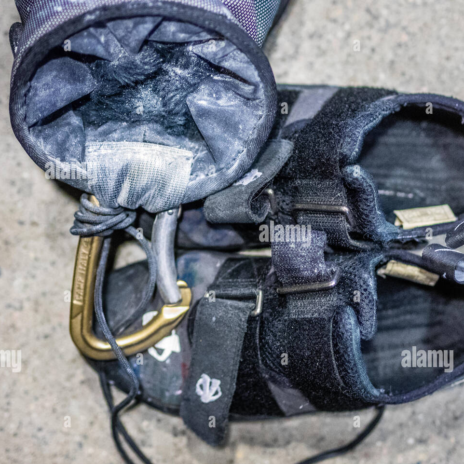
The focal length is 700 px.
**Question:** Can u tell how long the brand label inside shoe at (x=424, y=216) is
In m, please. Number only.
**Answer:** 0.035

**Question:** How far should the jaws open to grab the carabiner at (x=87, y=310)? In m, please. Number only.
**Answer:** 0.069

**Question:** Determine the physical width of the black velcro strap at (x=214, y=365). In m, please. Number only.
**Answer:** 0.027

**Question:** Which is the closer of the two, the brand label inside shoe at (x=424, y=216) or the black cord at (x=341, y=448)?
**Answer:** brand label inside shoe

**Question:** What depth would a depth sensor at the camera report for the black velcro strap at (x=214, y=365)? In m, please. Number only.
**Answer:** 0.405

